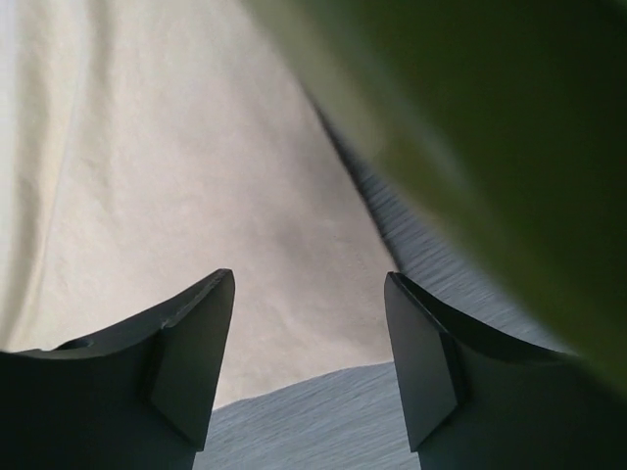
Depth-wise, the spot at pixel column 591, row 44 or the spot at pixel column 43, row 38: which comes first? Answer in a sentence.
Answer: The spot at pixel column 591, row 44 is nearer the lens.
Distance of the spot at pixel column 165, row 307 from the lens? Tell me briefly.
Answer: 10.1cm.
Depth reading at the spot at pixel column 479, row 397? Answer in a sentence.
Answer: It's 6.5cm away.
dist the spot at pixel column 200, row 284 to the spot at pixel column 43, row 38? Answer in a sentence.
Answer: That's roughly 20.2cm.
distance the spot at pixel column 165, row 307 and the spot at pixel column 254, row 328
Tell me briefly.
Answer: Looks like 12.3cm.
depth from camera for the spot at pixel column 254, row 328
Tell me briefly.
Answer: Looks like 21.9cm.
Quick one: depth of the spot at pixel column 200, row 284? Tell me briefly.
Answer: Depth: 12.3cm.
